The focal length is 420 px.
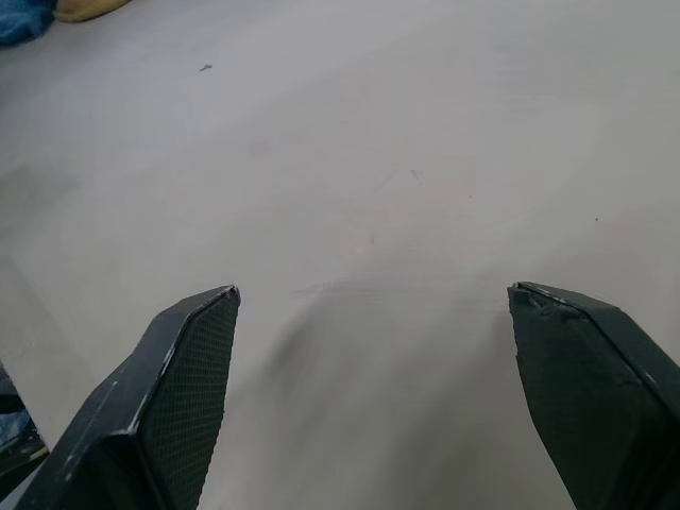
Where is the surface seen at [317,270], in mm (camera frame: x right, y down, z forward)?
(-6, 5, 149)

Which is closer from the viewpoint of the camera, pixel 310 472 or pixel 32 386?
pixel 310 472

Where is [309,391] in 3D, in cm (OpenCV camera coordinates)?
(-0.7, 3.9, 12.1)

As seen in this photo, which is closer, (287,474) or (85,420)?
(85,420)

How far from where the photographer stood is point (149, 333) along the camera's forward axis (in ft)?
0.232

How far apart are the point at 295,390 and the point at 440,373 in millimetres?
41

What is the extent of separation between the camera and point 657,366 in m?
0.061

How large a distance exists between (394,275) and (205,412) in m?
0.080

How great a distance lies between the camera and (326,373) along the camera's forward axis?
123 mm

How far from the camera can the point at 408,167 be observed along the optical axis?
175 millimetres

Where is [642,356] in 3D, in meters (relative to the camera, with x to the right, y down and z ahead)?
(0.046, 0.015, 0.062)

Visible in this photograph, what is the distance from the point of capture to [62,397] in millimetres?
147

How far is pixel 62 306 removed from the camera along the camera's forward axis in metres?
0.176

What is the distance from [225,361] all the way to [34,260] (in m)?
0.165

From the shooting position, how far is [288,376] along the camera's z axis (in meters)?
0.125

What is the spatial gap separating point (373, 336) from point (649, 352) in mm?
75

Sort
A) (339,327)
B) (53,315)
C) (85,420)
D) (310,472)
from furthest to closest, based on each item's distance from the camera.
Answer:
(53,315) → (339,327) → (310,472) → (85,420)

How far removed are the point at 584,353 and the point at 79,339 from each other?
0.171 meters

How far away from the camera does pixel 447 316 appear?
0.124 m

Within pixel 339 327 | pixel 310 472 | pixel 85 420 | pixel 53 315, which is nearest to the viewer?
pixel 85 420

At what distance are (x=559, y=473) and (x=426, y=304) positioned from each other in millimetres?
62

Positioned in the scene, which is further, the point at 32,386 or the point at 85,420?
the point at 32,386

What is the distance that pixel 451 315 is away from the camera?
0.124 metres
